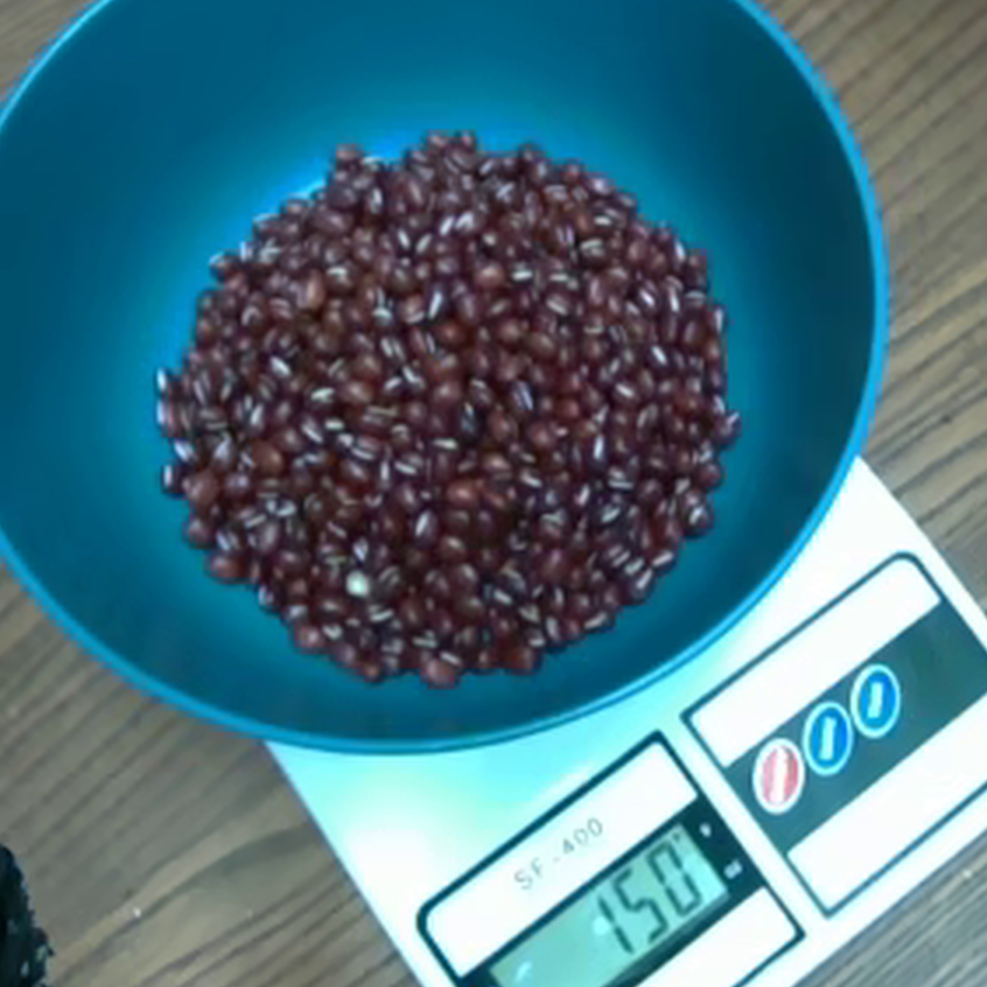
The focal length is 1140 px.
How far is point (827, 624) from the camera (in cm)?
26.7
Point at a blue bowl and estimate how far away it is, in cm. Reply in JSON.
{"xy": [383, 15], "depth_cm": 24.5}
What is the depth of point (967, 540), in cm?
29.5
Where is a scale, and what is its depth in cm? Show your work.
Pixel: (614, 869)
Edge pixels: (406, 963), (965, 590)
Apparent size = sqrt((965 - 406)^2 + (963 - 590)^2) = 672 px
Real size ≈ 15.4 cm
Distance from the camera = focal length * real size / apparent size = 1140 * 15.4 / 672 = 26.1 cm
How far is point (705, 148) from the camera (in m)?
0.248
